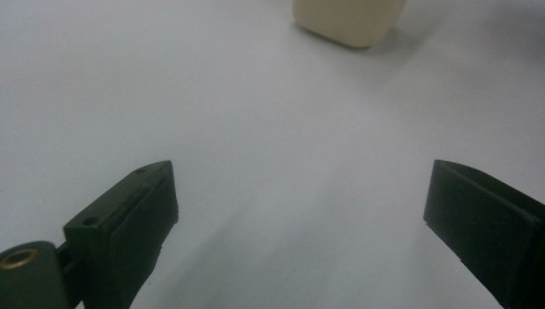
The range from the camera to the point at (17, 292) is 49 millimetres.
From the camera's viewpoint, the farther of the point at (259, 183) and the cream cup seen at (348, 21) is the cream cup seen at (348, 21).
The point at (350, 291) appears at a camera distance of 115 millimetres.
